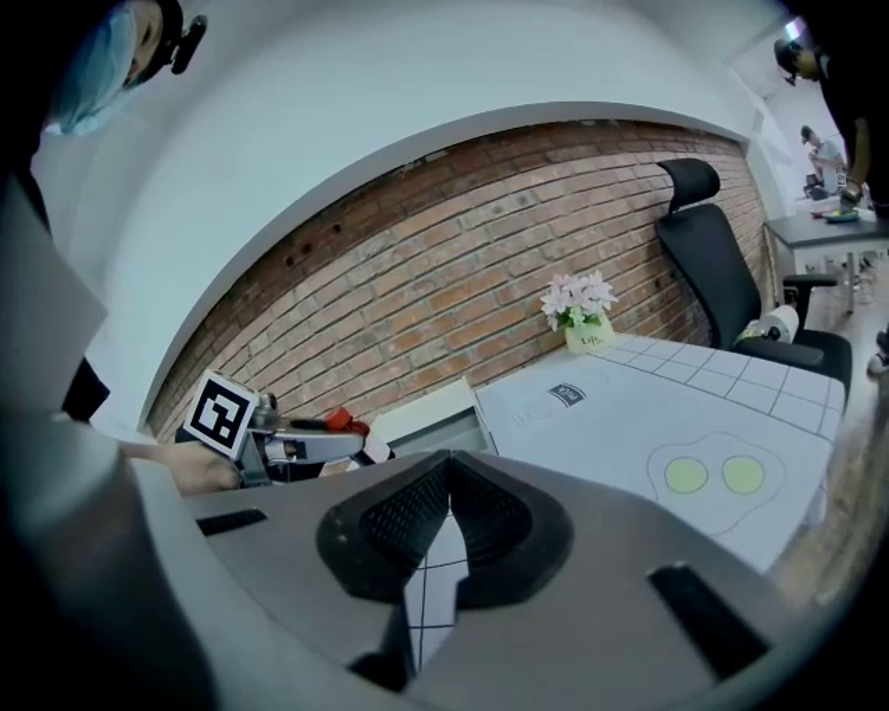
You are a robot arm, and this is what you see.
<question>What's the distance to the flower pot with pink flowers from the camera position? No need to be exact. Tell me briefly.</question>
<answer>Depth: 42 centimetres.</answer>
